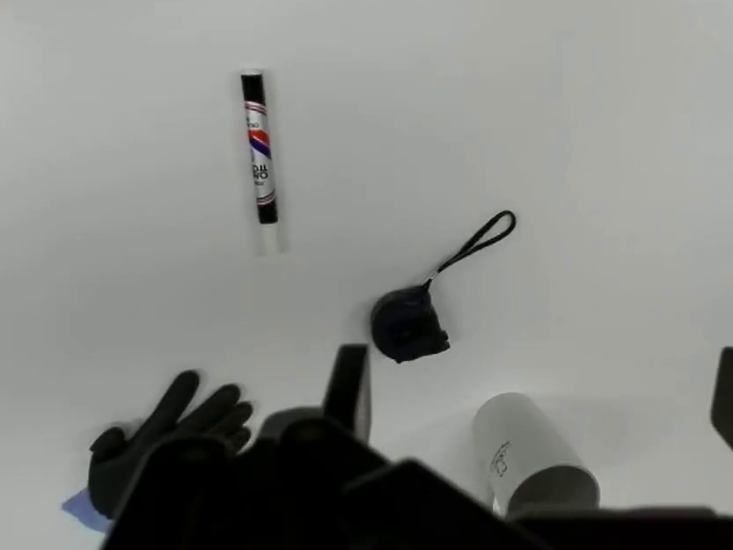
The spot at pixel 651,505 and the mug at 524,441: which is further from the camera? the spot at pixel 651,505
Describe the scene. Several items are spread out on a plain, pale surface: a black and white marker, a dark tape measure with a wrist loop, a dark glove and a white cylindrical cup lying on its side. Dark parts of the gripper cover some of the bottom of the view and the right edge.
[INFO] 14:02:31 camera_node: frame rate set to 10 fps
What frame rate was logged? 10 fps
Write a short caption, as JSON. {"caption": "Everyday items scattered on a pale surface, seen from a gripper's camera"}
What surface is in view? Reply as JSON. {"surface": "plain, smooth, white or light grey"}
